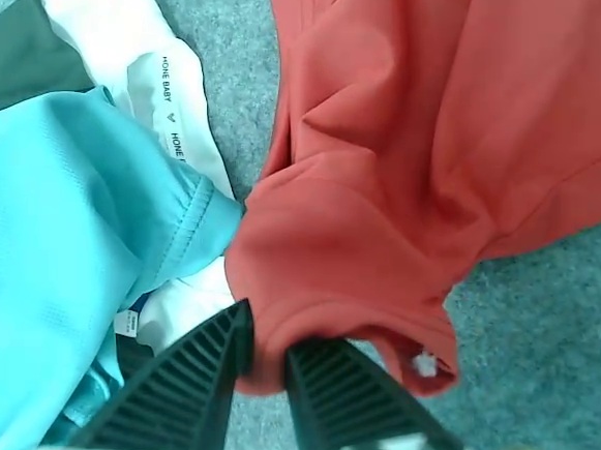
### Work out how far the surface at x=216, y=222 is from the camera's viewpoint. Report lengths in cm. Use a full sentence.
The estimated depth of the surface at x=216, y=222 from the camera is 21.8 centimetres.

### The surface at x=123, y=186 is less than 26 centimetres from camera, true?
Yes

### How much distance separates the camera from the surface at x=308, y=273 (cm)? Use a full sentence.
The distance from the camera to the surface at x=308, y=273 is 12.5 centimetres.

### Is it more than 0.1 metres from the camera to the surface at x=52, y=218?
Yes

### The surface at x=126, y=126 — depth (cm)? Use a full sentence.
The estimated depth of the surface at x=126, y=126 from the camera is 20.8 centimetres.

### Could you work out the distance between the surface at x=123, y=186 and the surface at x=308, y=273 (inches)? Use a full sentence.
A straight line from the surface at x=123, y=186 to the surface at x=308, y=273 would be 4.5 inches long.

